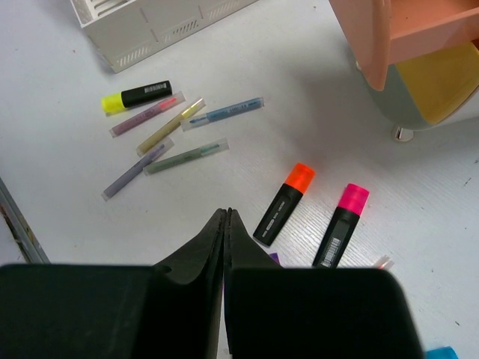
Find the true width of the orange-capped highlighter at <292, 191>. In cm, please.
2.5
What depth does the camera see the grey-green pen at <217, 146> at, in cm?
39.0
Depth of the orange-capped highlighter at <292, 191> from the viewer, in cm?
34.4
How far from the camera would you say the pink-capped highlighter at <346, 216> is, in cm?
32.5
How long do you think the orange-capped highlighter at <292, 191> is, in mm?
104
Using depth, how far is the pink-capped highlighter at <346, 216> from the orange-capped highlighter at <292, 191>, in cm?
6.7
